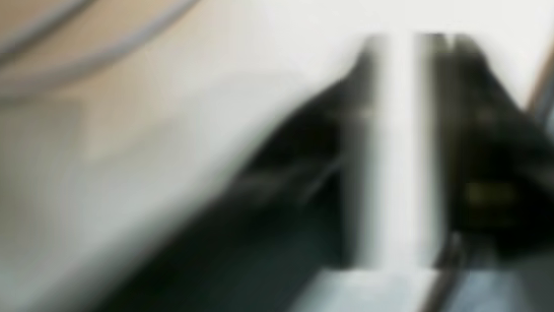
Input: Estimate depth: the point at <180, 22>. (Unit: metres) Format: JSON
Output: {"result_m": 0.189}
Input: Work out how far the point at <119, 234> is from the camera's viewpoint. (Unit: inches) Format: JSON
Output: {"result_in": 7.9}
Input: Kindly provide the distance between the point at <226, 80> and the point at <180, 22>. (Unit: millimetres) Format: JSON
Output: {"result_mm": 24}
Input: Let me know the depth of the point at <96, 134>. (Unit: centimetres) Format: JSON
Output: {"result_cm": 19.7}
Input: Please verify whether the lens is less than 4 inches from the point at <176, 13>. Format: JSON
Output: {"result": false}
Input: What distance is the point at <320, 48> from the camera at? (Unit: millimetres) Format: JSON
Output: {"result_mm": 184}
